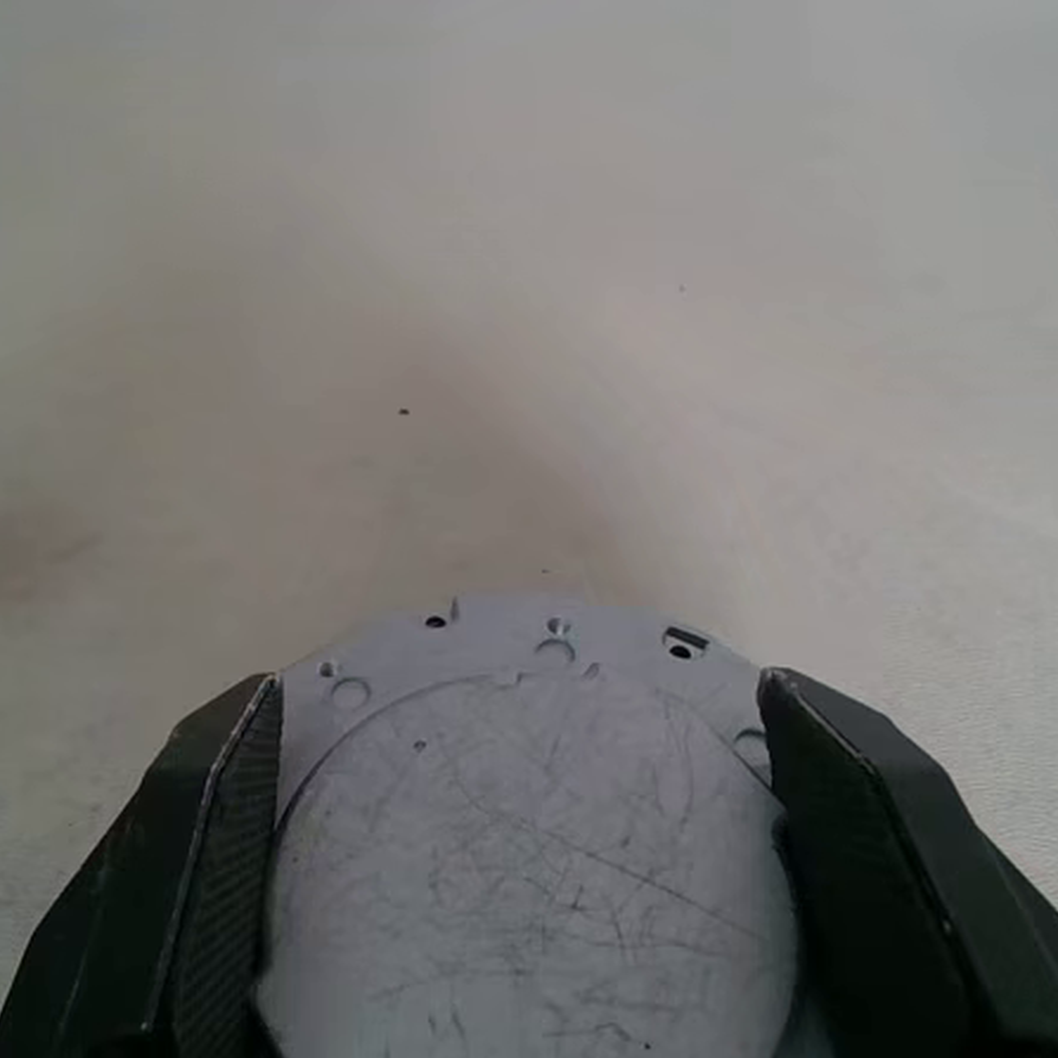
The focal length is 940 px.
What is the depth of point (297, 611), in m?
0.138
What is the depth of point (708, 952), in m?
0.082
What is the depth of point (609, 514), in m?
0.147
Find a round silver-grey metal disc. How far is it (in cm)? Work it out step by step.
Pixel: (531, 933)
Edge pixels: (275, 866), (779, 866)
Size in the image = 779 - 275 = 504 px
Real size ≈ 4.8 cm
Depth = focal length × real size / size in the image = 940 × 4.8 / 504 = 9.0 cm
